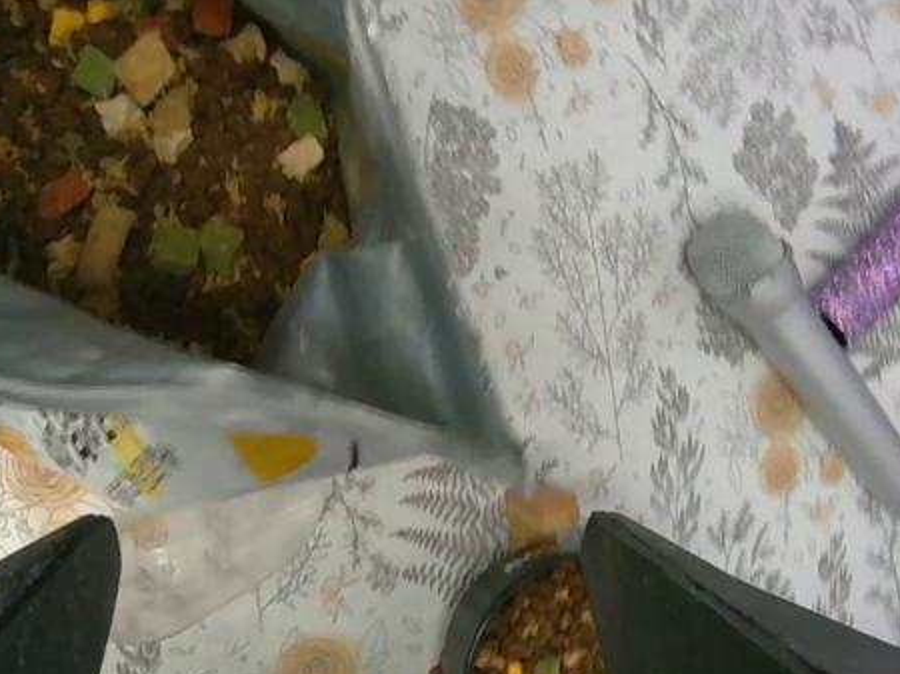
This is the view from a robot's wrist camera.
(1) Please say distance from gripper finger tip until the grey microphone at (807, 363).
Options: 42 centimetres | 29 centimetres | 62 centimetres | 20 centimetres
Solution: 42 centimetres
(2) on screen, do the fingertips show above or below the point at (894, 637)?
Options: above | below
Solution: above
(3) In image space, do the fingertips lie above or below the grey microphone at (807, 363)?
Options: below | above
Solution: below
